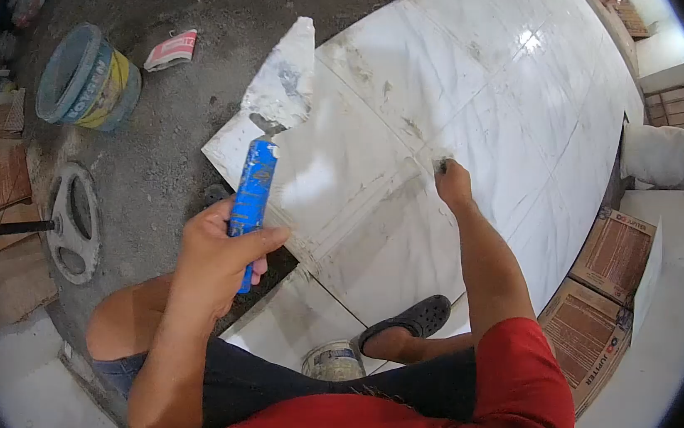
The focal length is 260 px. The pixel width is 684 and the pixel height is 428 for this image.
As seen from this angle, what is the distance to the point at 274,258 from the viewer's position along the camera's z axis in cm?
63.3

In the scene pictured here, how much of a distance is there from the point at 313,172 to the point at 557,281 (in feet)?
3.272

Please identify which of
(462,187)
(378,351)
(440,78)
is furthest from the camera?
(440,78)

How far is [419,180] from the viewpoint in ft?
2.112

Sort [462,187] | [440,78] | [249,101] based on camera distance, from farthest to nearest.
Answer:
[440,78]
[462,187]
[249,101]

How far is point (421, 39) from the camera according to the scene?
0.616 metres

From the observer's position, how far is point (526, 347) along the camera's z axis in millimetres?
199

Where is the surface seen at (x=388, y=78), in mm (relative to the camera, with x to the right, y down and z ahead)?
(127, -363, 616)

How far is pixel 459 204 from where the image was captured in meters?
0.459

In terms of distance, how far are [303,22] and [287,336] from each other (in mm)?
699

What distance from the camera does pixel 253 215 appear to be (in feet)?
0.748

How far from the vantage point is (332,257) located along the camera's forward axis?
0.636 metres

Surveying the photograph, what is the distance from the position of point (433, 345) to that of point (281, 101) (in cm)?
51.9

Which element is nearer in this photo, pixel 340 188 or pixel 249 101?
pixel 249 101

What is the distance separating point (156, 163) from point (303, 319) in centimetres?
61.5

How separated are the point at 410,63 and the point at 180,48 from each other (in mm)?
723

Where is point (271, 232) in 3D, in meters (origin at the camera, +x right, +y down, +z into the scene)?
(-0.064, 0.017, 0.230)

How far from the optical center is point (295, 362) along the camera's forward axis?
0.637 m

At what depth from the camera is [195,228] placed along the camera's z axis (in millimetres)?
201

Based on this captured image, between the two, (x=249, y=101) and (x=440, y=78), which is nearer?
(x=249, y=101)

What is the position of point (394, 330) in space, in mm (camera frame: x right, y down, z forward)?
(133, 289, 583)

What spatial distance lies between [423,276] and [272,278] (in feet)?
1.321

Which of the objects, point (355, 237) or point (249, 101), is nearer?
point (249, 101)
